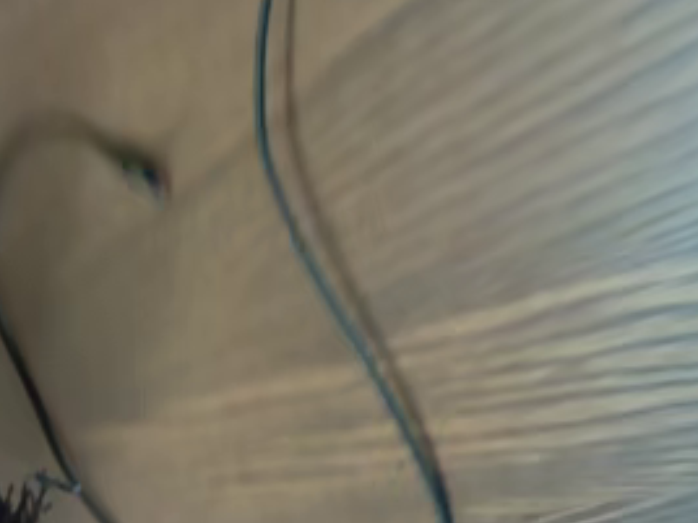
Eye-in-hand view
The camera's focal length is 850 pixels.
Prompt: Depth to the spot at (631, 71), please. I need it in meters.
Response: ~0.253 m

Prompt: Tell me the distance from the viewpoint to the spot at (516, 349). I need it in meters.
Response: ~0.292 m

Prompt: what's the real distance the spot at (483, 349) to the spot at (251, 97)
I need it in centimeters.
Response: ~14.6 cm

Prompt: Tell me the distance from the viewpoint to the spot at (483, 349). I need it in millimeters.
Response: ~301 mm

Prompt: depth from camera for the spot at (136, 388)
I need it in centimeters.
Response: ~43.2 cm

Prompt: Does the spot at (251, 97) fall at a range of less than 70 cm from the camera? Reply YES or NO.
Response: YES

